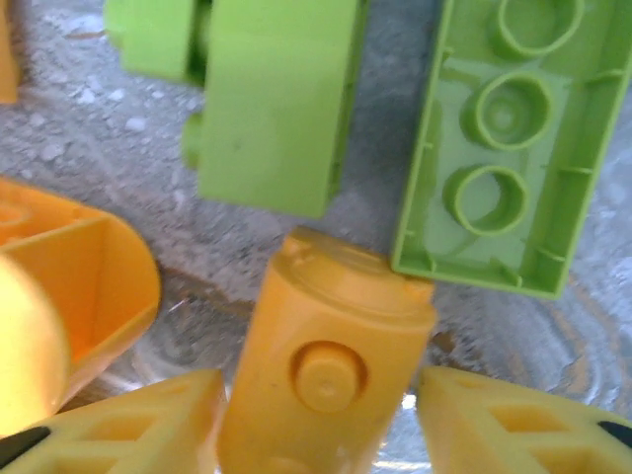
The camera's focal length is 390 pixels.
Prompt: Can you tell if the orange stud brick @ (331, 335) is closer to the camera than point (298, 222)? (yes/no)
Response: Yes

